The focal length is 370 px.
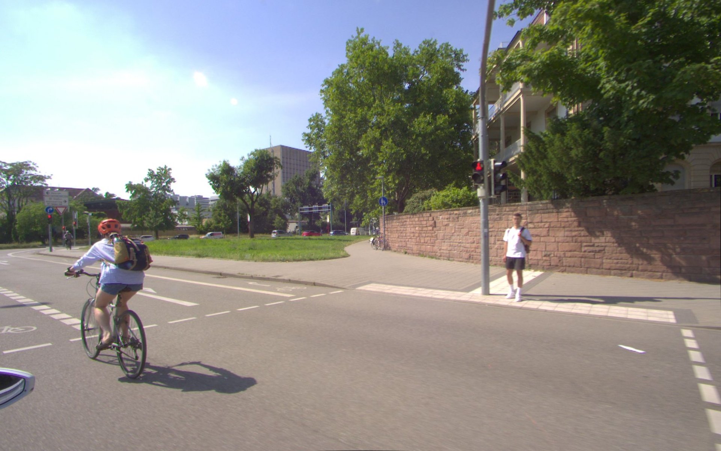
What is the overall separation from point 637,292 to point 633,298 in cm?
81

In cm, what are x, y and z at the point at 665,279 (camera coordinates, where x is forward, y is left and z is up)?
(1007, -831, -122)

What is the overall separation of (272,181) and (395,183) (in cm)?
2471

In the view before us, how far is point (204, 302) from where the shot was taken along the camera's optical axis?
27.5ft

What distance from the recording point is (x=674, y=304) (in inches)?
297

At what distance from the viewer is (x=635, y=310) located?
7228 mm

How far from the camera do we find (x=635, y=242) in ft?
34.6

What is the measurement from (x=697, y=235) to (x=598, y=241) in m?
2.26

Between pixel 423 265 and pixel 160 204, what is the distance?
76513 mm

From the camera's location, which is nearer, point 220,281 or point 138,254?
point 138,254

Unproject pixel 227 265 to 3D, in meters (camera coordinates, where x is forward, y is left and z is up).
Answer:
(16.47, 5.98, -1.43)

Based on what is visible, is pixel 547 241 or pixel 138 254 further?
pixel 547 241

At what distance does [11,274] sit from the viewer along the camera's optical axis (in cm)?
1434

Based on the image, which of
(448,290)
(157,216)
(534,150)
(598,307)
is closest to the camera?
(598,307)

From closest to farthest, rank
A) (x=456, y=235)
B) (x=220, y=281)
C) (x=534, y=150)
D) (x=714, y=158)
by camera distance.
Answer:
(x=534, y=150)
(x=220, y=281)
(x=456, y=235)
(x=714, y=158)

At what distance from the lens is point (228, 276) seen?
14.0 metres

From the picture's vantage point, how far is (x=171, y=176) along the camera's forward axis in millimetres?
77064

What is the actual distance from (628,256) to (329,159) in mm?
24671

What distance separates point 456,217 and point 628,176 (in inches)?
273

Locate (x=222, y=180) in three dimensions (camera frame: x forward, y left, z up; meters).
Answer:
(44.67, 16.77, 6.04)

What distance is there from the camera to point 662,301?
789 cm

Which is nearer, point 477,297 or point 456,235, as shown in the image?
point 477,297

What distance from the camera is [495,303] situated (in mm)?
8203
